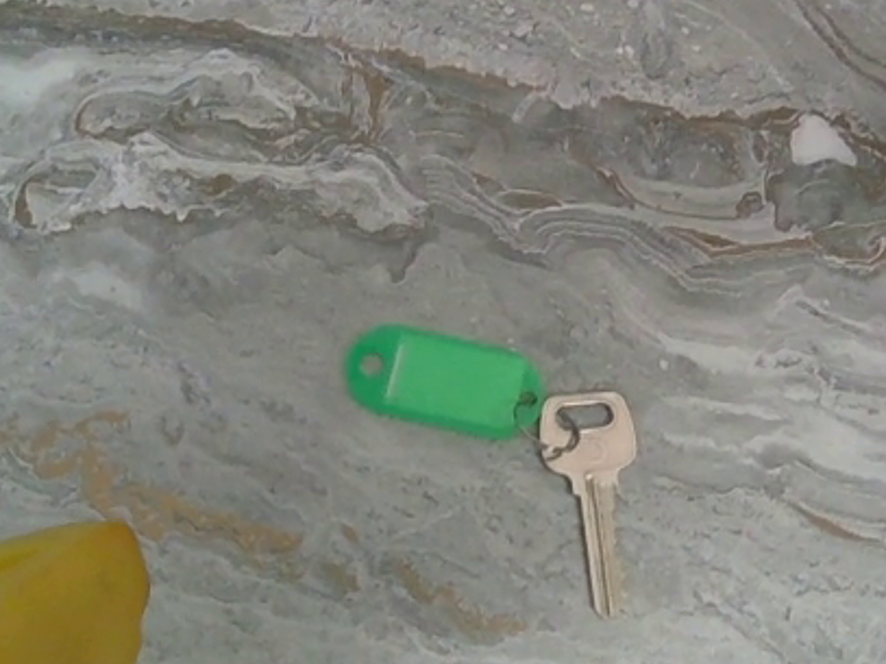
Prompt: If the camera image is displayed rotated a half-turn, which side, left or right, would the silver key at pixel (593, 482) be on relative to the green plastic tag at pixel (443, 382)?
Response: left

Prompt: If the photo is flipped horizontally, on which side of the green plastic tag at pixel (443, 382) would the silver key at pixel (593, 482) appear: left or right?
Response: left

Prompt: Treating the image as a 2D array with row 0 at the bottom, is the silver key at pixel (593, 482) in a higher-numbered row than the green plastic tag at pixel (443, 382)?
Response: no

